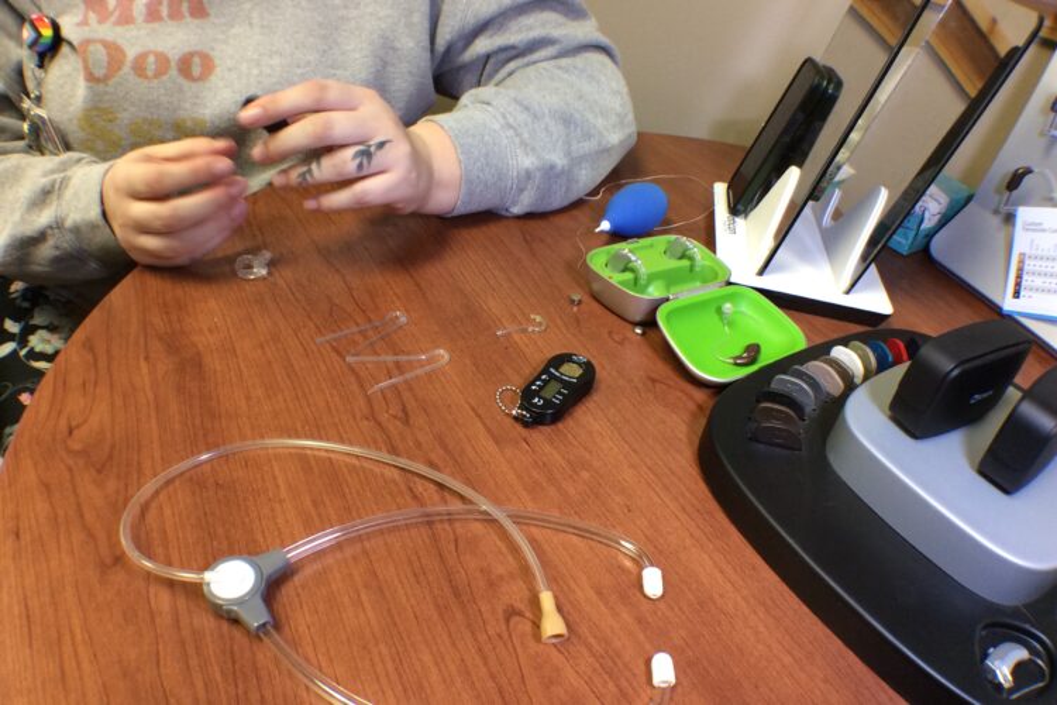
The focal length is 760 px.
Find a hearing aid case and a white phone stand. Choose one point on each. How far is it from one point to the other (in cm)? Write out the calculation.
Hearing aid case: at (694, 306), depth ≈ 53.7 cm
White phone stand: at (805, 251), depth ≈ 60.5 cm
Gap in the image plane ≈ 11.3 cm
Depth gap = 60.5 − 53.7 = 6.8 cm
Distance = √(gap in the image plane² + depth gap²) = √(11.3² + 6.8²) = 13.2 cm
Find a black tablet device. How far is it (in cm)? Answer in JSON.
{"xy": [935, 162], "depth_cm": 52.8}
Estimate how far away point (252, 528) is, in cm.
38.1
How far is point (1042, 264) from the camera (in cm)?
62.2
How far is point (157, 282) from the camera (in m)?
0.49
